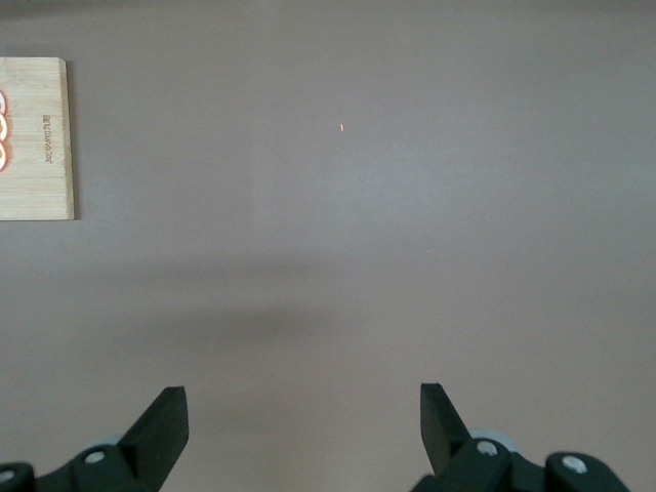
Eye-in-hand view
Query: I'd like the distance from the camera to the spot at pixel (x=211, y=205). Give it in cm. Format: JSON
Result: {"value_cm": 60.7}
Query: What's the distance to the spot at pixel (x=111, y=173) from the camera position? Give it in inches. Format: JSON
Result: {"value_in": 23.7}
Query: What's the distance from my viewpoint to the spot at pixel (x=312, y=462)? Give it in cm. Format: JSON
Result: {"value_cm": 63.8}
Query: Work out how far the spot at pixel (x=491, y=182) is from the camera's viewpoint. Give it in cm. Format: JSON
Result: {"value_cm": 60.6}
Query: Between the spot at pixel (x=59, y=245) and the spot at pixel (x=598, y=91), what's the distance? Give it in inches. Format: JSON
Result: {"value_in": 33.8}
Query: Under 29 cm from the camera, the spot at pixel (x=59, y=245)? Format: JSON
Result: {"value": false}
